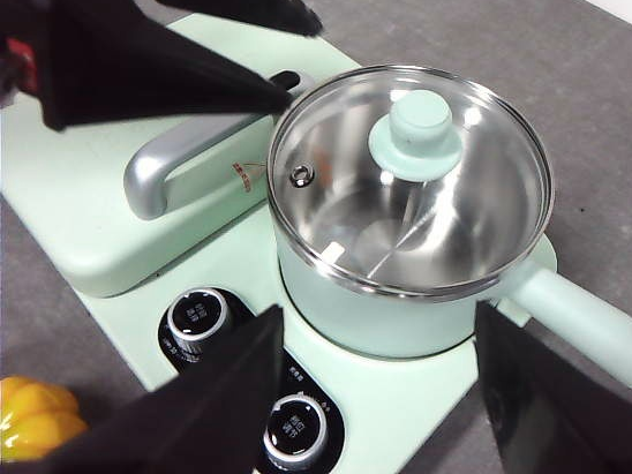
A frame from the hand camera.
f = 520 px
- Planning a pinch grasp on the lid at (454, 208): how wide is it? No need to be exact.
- 154 mm
